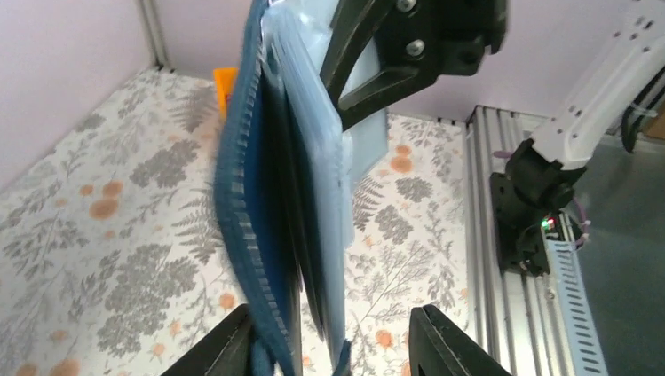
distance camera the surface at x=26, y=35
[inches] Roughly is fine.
Around 22 inches.
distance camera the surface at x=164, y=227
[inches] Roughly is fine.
Around 22 inches.
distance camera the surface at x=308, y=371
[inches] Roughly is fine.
Around 17 inches.
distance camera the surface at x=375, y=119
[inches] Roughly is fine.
Around 7 inches.
